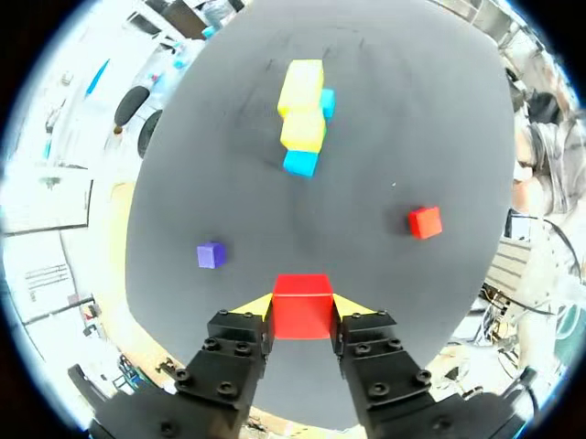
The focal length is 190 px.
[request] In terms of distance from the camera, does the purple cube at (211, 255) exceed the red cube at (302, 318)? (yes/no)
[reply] Yes
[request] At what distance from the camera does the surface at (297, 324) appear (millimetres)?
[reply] Its depth is about 100 millimetres.
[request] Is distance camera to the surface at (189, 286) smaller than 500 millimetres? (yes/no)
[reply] Yes
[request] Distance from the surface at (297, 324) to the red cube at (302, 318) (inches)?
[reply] Best guess: 0.2 inches.
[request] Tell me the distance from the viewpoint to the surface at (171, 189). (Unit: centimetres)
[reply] 27.8 centimetres or so.
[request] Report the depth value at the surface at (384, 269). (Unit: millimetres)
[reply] I'd say 225 millimetres.
